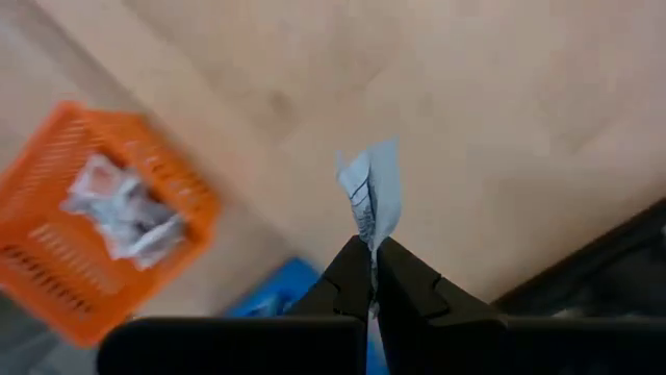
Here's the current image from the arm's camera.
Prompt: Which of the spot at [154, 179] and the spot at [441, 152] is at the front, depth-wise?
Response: spot at [154, 179]

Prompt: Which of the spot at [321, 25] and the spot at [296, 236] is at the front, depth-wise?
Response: spot at [321, 25]

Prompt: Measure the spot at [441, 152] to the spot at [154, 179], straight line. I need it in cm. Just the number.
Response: 17.8

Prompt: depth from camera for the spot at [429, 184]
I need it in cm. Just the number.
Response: 23.4

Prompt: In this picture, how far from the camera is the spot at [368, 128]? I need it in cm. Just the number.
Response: 22.5

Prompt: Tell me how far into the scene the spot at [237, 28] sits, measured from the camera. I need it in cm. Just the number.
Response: 21.3

